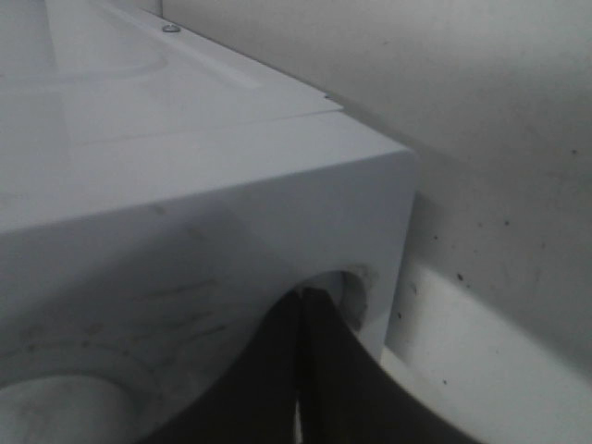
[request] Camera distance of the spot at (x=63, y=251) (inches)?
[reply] The camera is 2.9 in from the spot at (x=63, y=251).
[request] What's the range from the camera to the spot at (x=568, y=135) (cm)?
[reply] Somewhere near 10.0 cm.
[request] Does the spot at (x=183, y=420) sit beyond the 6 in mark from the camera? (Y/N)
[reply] N
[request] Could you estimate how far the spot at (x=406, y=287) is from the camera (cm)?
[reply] I'd say 15.5 cm.
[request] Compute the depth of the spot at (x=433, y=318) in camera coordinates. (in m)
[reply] Around 0.147 m.
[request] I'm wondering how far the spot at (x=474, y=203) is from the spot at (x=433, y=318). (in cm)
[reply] Approximately 4.3 cm.
